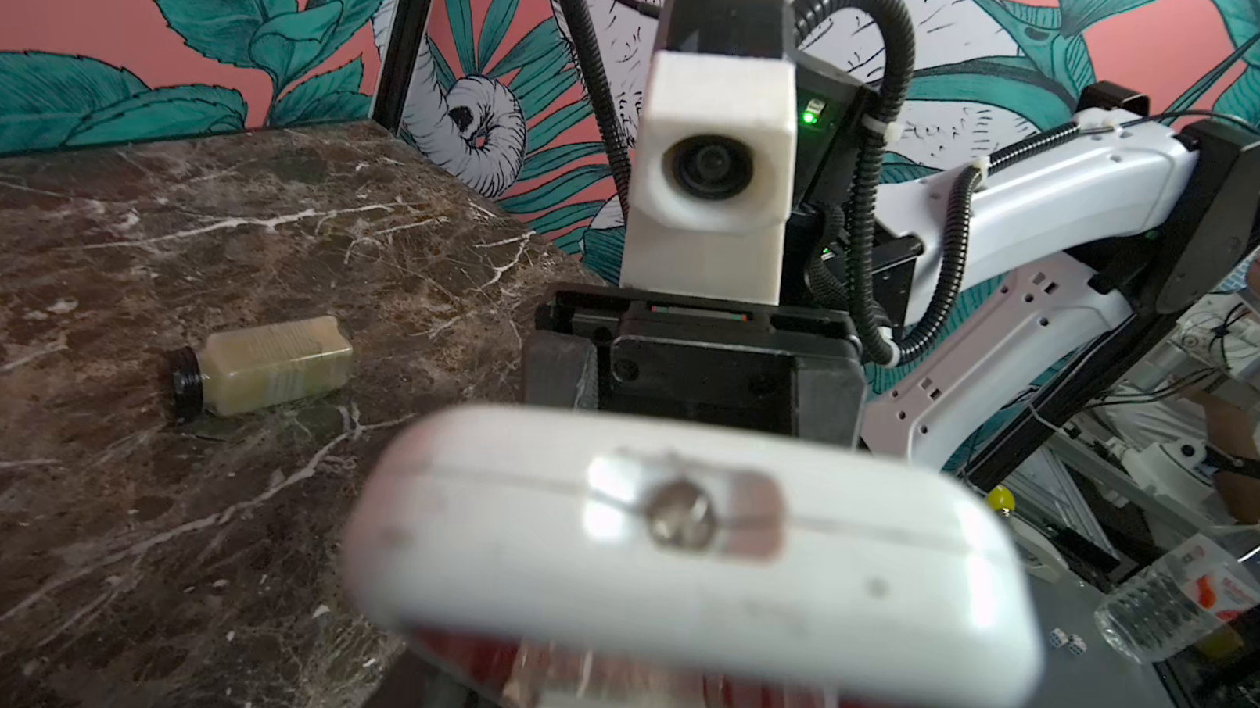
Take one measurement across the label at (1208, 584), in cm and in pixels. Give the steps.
True span ≈ 6.1 cm
Edge pixels: (1192, 601), (1234, 559)
Span in the image = sqrt((1234 - 1192)^2 + (601 - 559)^2) = 59 px
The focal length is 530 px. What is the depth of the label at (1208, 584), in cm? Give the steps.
Distance from the camera = focal length * true span / span in the image = 530 * 6.1 / 59 = 54.8 cm
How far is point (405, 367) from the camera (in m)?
0.468
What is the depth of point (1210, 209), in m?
0.284
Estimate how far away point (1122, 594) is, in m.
0.651
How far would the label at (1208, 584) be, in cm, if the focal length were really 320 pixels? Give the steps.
Distance from the camera = focal length * true span / span in the image = 320 * 6.1 / 59 = 33.1 cm
